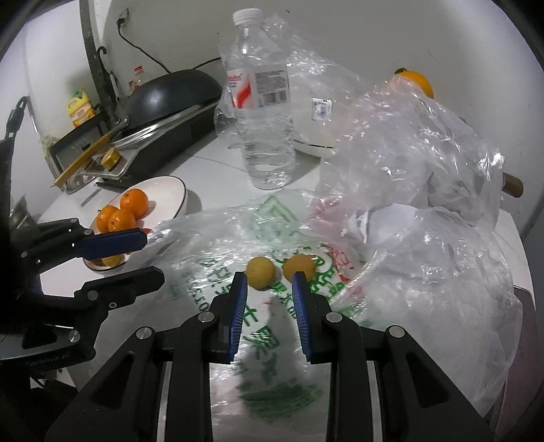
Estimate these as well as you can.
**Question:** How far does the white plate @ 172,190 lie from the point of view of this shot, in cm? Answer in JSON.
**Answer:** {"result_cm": 27.1}

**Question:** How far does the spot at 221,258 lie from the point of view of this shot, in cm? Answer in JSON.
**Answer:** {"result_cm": 19.7}

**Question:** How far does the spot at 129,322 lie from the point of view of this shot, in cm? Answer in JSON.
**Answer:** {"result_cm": 15.2}

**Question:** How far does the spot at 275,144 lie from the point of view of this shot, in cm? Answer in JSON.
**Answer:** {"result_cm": 22.7}

